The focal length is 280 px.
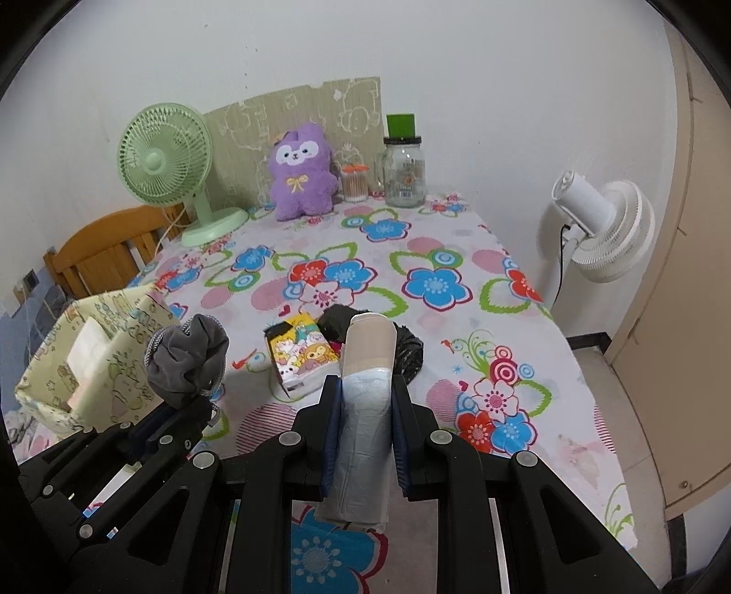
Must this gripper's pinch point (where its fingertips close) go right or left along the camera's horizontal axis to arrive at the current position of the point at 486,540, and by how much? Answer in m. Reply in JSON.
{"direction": "right", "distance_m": 0.024}

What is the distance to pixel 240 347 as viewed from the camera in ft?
0.903

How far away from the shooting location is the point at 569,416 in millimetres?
173

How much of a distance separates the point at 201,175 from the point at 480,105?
62.1cm

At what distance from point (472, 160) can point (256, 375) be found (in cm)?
65.1

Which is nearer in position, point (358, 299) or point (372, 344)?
point (372, 344)

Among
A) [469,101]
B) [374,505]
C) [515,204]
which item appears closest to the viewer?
[374,505]

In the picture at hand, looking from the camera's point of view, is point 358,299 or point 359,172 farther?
point 359,172

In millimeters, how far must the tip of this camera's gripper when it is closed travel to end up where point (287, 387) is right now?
103

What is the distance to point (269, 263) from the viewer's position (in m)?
0.404

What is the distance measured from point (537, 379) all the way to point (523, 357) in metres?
0.026

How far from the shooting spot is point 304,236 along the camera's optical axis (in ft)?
1.513

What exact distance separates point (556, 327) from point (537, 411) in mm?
110

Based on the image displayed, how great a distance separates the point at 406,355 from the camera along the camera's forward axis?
21.2cm

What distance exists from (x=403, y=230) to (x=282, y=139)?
0.350 metres

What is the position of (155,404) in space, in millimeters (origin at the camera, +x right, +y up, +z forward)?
(-180, -79, 186)

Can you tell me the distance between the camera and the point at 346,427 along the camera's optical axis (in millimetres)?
100

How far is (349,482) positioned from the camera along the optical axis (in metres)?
0.086

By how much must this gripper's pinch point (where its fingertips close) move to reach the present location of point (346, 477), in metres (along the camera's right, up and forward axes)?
(-0.007, -0.022, -0.042)

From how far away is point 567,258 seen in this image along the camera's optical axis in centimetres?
56.3

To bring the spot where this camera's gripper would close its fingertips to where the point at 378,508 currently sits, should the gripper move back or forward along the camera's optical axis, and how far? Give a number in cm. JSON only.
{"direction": "back", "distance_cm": 4.8}

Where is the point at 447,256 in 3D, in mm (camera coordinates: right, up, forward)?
(115, 77, 368)

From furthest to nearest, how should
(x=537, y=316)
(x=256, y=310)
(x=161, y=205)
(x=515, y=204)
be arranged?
(x=515, y=204) > (x=161, y=205) > (x=256, y=310) > (x=537, y=316)

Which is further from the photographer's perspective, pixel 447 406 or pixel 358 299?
pixel 358 299

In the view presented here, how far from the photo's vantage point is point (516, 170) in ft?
1.892

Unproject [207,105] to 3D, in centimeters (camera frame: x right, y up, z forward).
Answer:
(-37.6, 50.2, 46.3)
